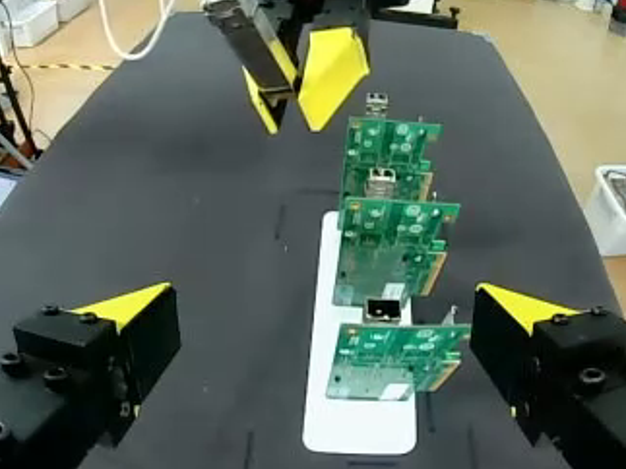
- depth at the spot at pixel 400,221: 23 centimetres
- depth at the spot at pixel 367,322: 17 centimetres
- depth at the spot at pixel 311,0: 20 centimetres
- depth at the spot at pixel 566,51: 234 centimetres
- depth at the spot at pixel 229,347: 31 centimetres
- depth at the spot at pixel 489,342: 10 centimetres
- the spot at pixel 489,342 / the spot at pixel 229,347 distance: 25 centimetres
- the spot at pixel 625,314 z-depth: 110 centimetres
